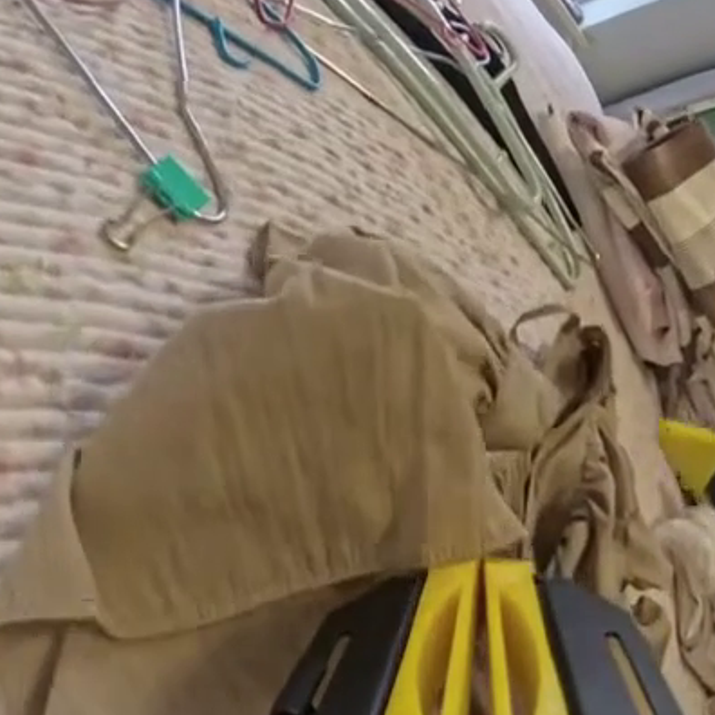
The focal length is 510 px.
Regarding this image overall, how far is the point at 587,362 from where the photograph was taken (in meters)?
0.364

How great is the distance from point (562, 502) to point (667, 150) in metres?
0.527

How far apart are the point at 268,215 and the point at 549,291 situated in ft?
1.029

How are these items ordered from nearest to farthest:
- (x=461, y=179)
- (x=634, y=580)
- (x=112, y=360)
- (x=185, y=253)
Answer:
1. (x=112, y=360)
2. (x=185, y=253)
3. (x=634, y=580)
4. (x=461, y=179)

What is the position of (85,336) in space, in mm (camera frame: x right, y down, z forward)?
(-89, -13, 164)

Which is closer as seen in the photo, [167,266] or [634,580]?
[167,266]

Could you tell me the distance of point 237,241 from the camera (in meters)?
0.231

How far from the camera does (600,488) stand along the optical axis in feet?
0.958

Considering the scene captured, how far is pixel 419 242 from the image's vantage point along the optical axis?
0.342 metres

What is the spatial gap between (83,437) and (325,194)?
0.606 ft

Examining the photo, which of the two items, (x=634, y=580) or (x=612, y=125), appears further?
(x=612, y=125)

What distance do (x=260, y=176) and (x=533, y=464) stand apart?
0.719 feet

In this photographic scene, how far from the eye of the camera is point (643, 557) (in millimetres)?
340

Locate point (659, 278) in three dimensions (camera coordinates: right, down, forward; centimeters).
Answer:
(37.7, -12.8, 60.2)

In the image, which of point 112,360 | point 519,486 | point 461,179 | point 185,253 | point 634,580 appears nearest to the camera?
point 112,360

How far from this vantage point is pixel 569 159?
602 mm

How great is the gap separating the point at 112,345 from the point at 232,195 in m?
0.098

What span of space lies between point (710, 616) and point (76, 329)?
679mm

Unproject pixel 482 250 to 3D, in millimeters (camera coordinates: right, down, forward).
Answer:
(95, -89, 409)

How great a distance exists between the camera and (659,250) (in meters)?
0.584

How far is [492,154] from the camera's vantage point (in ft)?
1.446

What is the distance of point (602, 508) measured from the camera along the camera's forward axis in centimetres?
28.4

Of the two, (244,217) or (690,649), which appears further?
(690,649)
